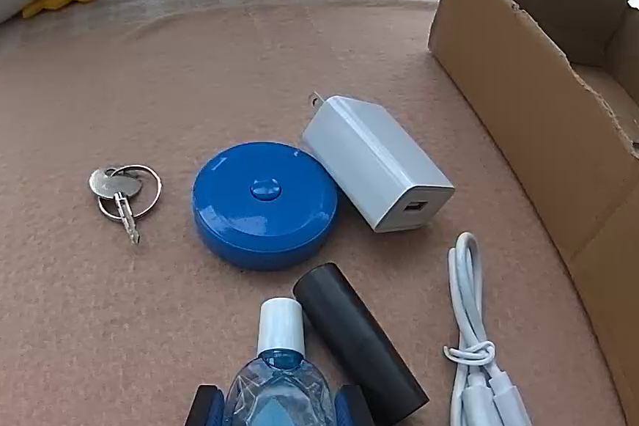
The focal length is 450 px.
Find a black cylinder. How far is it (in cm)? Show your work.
Location: (331, 302)
Edge pixels: (311, 270), (406, 416)
Apparent span = sqrt((406 - 311)^2 + (416 - 270)^2) = 174 px
True span ≈ 5.0 cm
Distance = focal length * true span / apparent span = 450 * 5.0 / 174 = 12.9 cm
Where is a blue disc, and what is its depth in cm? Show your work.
Location: (261, 199)
Edge pixels: (192, 206), (336, 206)
Apparent span = 336 - 192 = 144 px
True span ≈ 4.7 cm
Distance = focal length * true span / apparent span = 450 * 4.7 / 144 = 14.7 cm
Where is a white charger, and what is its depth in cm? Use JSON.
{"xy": [376, 163], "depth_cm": 13.5}
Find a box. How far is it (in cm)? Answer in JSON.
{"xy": [563, 70], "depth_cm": 12.4}
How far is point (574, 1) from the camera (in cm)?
19.5
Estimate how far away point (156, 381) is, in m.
0.127
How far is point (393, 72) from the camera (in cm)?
20.6
